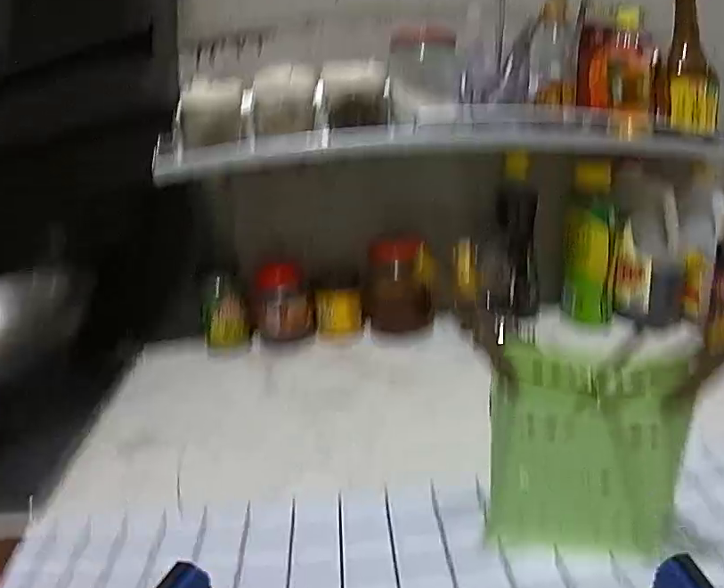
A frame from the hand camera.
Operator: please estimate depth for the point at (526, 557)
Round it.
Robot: 14 inches.
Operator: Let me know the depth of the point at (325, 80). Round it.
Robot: 27 inches.
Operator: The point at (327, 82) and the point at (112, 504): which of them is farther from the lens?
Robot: The point at (327, 82).
